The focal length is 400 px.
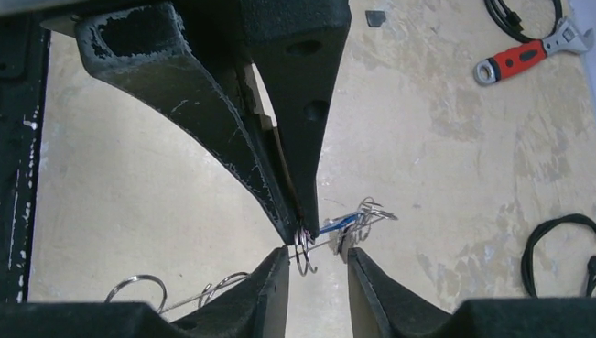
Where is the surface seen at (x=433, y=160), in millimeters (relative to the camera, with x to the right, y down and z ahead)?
(163, -10, 467)

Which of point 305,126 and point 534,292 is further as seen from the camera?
point 534,292

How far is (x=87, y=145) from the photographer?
37.0 centimetres

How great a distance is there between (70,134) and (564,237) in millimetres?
581

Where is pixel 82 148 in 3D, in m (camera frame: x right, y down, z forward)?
(-0.192, -0.018, 0.368)

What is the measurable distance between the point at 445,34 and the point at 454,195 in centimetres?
21.9

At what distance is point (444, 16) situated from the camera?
526 millimetres

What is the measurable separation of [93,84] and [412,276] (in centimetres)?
37.4

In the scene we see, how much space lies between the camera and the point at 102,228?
0.357 m

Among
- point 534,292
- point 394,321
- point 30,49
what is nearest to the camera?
point 394,321

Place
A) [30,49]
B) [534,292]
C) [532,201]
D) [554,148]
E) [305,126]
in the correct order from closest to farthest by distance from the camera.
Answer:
[305,126]
[30,49]
[534,292]
[532,201]
[554,148]

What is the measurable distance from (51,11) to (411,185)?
1.362 feet

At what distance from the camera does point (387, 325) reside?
6.8 cm

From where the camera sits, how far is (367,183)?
17.18 inches

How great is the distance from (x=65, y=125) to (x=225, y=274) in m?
0.197

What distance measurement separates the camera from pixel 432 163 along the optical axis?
46.6 cm

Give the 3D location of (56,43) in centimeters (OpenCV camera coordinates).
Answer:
(-22.5, -11.7, 38.3)

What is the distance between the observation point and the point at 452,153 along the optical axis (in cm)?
47.7

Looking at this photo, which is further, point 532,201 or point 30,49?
point 532,201

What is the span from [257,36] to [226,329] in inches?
2.15

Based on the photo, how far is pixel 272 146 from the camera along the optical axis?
14.2 centimetres

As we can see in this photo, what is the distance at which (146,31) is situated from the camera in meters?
0.080

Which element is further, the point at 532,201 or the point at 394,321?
the point at 532,201
